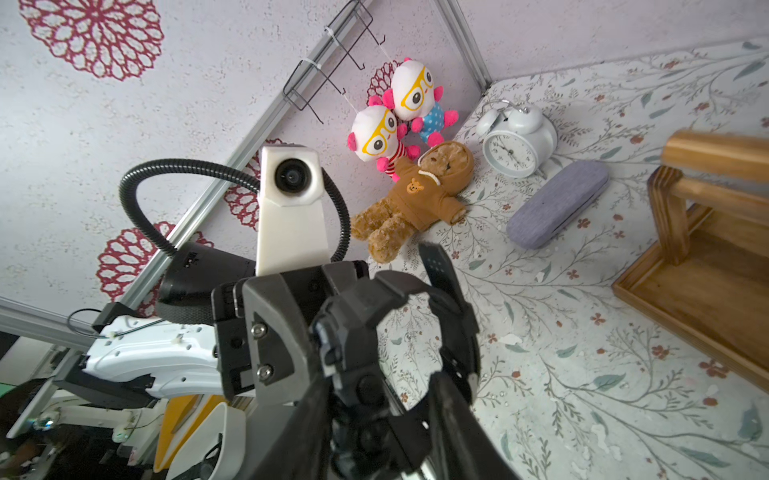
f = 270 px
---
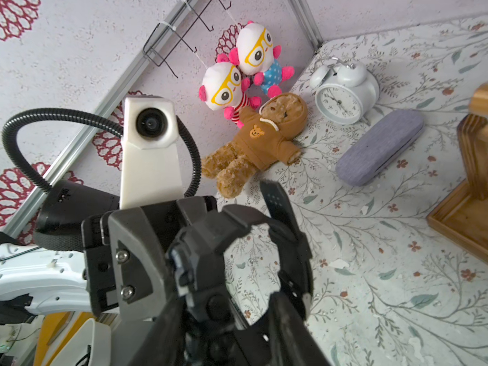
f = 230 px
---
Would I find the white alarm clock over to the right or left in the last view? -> right
